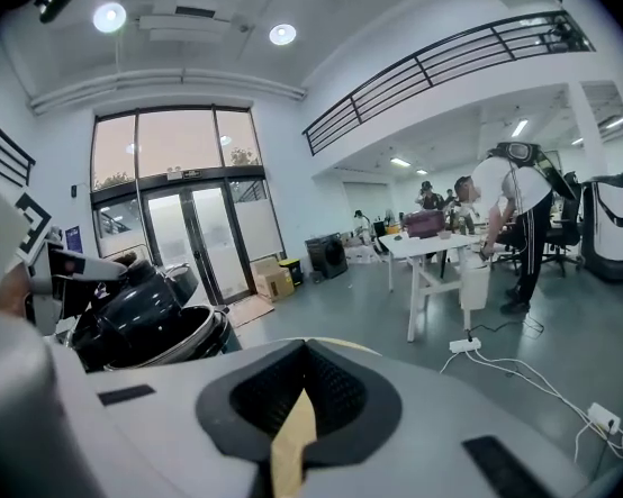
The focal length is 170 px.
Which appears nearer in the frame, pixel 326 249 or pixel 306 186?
pixel 326 249

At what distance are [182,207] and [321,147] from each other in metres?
3.35

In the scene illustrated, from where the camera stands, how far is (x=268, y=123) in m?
3.48

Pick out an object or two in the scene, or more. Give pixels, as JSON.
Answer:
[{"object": "lid", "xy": [136, 292]}]

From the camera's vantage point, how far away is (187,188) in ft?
8.76

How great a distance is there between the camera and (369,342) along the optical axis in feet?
4.22

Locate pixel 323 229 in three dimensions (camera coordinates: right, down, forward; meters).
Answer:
(0.301, -0.490, 4.312)

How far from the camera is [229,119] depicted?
126.95 inches

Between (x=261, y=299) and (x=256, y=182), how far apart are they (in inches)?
99.90

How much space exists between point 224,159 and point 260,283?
8.866 feet

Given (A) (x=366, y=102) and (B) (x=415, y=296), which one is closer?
(B) (x=415, y=296)

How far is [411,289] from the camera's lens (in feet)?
6.50

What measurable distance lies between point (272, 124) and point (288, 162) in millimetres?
1066

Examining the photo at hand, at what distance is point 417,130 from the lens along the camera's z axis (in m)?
2.55

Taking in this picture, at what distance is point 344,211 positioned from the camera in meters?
4.86

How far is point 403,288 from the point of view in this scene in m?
2.09

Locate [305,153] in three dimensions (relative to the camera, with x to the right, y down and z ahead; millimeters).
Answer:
(-153, -2467, 4077)

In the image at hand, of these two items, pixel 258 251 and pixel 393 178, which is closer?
pixel 258 251
